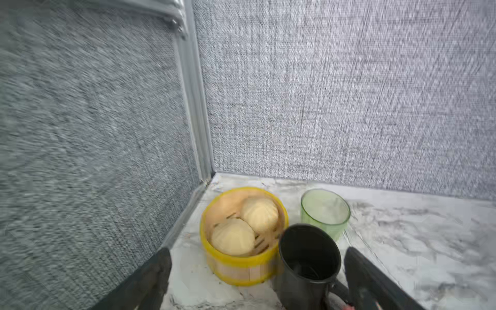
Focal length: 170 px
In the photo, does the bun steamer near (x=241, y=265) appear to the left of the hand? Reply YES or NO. YES.
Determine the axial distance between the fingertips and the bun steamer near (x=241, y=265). 3.8 inches.
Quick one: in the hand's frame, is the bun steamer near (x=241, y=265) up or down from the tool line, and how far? Down 6.1 inches.
